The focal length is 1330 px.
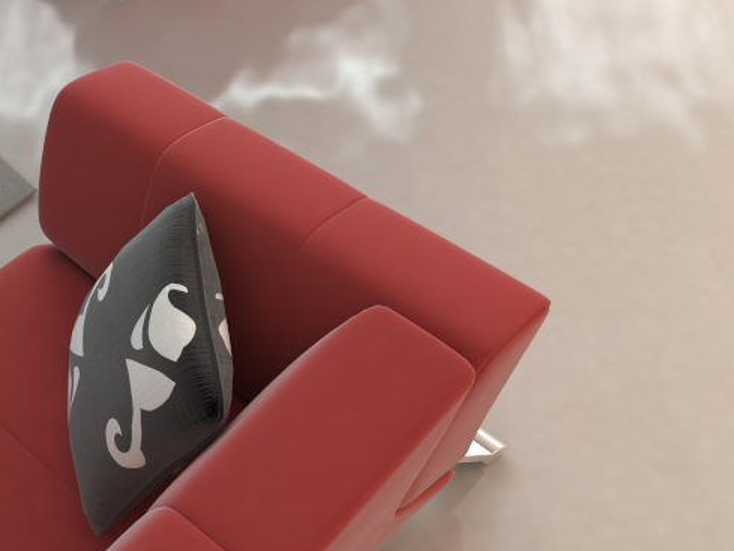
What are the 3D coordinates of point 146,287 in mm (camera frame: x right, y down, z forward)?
(-329, 18, 1973)

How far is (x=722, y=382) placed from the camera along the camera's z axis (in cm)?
265

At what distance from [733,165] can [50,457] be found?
1.62m

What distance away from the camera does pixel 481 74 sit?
3.13 m

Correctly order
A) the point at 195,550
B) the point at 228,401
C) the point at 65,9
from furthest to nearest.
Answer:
the point at 65,9
the point at 228,401
the point at 195,550

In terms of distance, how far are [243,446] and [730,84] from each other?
1.78 meters

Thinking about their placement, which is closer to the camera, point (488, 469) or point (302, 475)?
point (302, 475)

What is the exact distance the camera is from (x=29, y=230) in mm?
2909

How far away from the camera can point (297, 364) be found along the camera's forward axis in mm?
1881

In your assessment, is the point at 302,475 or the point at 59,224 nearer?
the point at 302,475

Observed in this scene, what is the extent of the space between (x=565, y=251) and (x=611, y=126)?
0.37 m

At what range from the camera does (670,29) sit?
3.20 m

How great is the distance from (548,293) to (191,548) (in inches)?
50.1

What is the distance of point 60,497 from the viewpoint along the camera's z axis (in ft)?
6.98

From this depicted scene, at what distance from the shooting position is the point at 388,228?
2.01 m

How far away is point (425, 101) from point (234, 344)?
1.13 meters

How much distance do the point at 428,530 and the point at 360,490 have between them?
0.79m

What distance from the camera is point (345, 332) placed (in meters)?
1.88

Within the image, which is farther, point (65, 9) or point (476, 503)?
point (65, 9)

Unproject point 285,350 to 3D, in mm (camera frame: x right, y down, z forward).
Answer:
(-126, 116, 2073)

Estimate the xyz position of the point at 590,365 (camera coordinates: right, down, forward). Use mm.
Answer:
(438, 175, 2680)

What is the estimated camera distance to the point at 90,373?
6.73 ft

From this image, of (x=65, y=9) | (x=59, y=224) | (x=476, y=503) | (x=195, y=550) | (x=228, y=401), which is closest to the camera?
(x=195, y=550)
